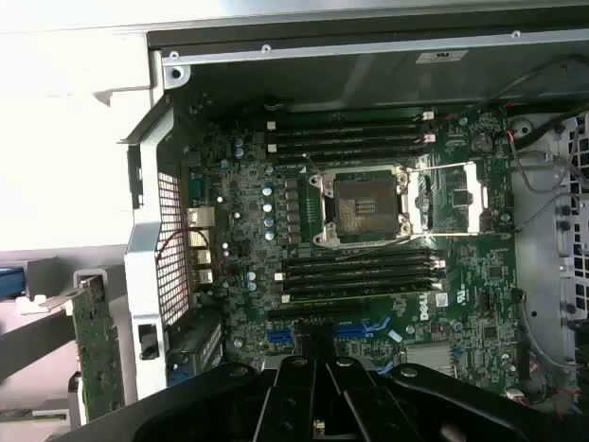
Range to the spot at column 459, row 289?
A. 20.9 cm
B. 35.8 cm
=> B.
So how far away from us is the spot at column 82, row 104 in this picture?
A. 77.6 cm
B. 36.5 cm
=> B.
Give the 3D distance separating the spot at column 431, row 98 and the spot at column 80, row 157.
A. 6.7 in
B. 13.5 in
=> B.
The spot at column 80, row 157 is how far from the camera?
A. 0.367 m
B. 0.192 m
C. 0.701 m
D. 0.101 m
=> A.
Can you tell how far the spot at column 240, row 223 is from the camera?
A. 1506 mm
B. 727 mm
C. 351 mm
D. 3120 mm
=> C.
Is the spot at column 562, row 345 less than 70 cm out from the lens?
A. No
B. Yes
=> B.
